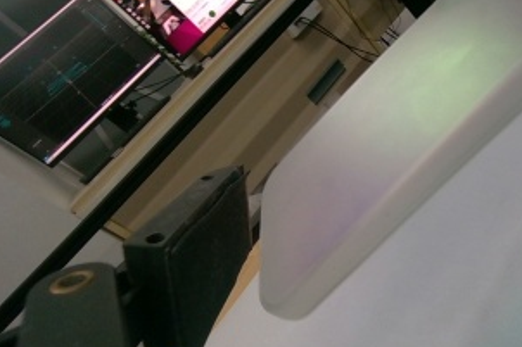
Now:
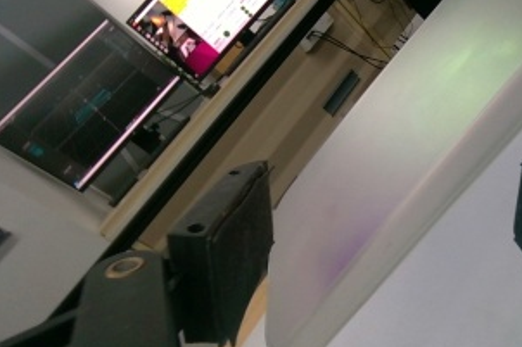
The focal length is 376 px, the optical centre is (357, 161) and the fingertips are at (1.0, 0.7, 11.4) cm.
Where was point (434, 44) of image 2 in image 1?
[433, 37]
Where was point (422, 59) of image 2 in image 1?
[420, 50]
